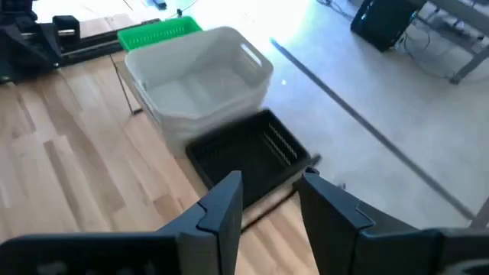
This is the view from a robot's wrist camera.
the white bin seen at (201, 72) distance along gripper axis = 38.7 centimeters
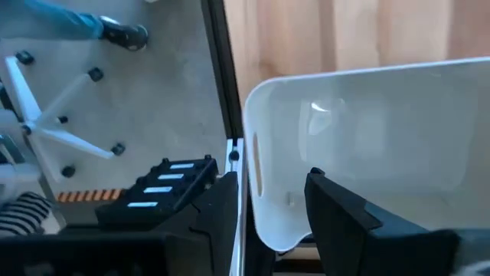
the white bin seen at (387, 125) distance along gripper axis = 13.2 centimeters
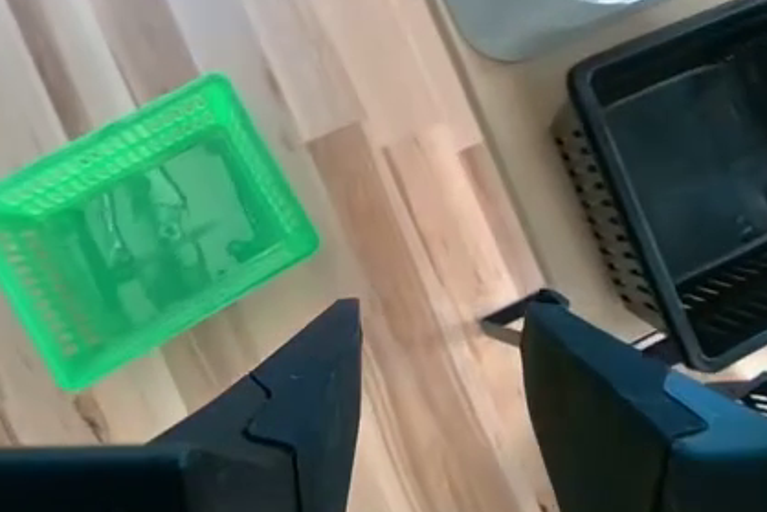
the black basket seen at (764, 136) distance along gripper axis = 16.4 centimeters
